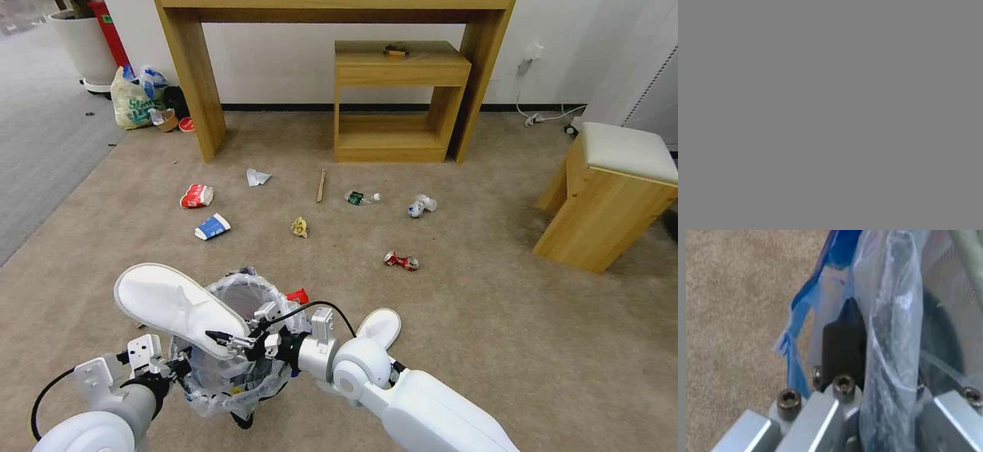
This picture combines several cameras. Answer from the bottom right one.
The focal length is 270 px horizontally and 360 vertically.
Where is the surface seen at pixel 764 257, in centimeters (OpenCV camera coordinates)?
(-11.7, -10.6, 45.2)

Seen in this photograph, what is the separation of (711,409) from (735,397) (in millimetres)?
34

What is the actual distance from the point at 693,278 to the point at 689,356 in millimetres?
93

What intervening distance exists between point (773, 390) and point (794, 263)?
16.5 cm

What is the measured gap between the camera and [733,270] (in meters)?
0.434

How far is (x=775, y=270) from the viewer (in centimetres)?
45.1

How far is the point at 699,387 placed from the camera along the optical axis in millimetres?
383

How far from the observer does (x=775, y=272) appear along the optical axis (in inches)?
17.75

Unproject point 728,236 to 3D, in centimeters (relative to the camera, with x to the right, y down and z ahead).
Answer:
(-17.6, -13.1, 44.4)

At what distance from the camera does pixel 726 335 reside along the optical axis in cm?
40.9

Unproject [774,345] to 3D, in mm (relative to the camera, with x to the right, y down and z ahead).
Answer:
(-92, 5, 423)

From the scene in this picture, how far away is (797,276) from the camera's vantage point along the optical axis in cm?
45.7

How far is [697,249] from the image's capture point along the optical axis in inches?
16.78

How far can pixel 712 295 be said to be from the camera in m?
0.416

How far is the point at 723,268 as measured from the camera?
430mm
